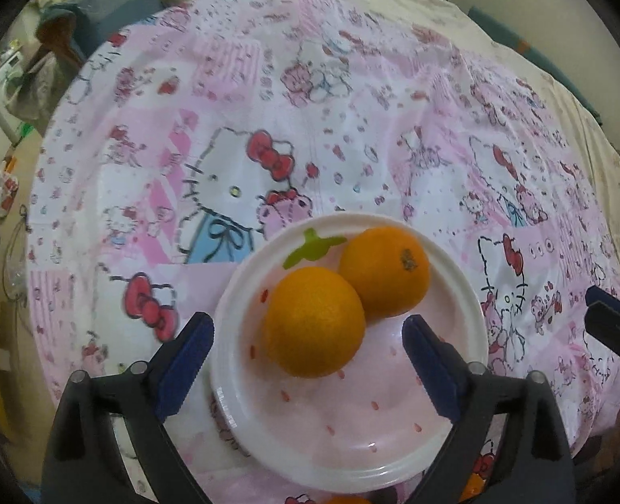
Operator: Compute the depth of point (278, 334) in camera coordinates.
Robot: The z-distance from the camera to point (278, 334) is 118 mm.
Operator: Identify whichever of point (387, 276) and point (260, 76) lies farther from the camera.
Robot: In this photo, of point (387, 276) and point (260, 76), the more distant one is point (260, 76).
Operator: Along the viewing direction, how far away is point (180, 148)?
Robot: Point (180, 148) has a depth from the camera of 189 mm.
